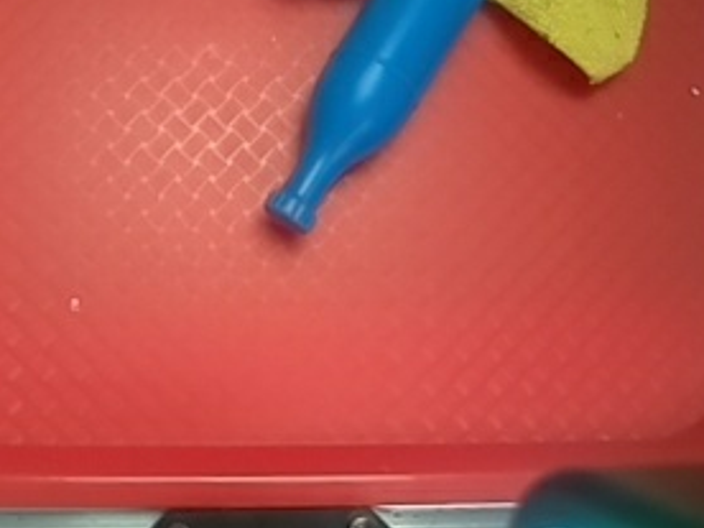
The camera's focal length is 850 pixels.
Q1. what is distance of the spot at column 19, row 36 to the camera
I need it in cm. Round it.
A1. 27 centimeters

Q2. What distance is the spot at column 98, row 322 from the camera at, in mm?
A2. 266 millimeters

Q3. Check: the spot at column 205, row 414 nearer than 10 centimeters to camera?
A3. no

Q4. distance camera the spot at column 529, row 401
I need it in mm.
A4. 295 millimeters

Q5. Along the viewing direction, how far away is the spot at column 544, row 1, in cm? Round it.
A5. 29 centimeters

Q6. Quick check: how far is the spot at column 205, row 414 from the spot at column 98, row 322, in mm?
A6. 46 millimeters

